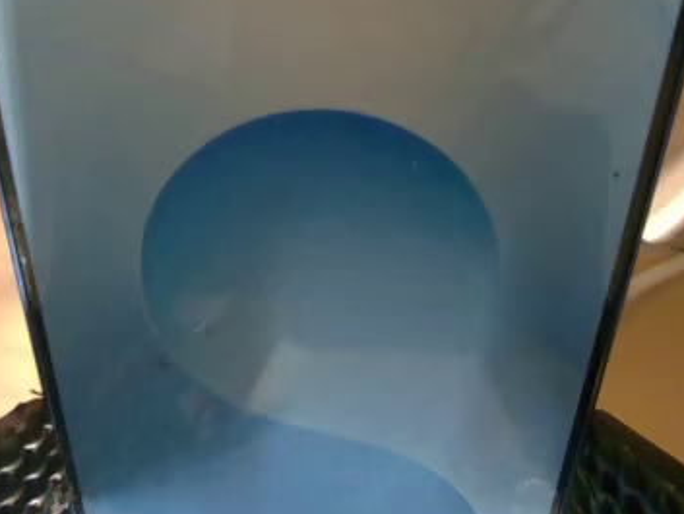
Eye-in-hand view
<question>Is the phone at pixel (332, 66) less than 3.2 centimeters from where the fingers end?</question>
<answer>no</answer>
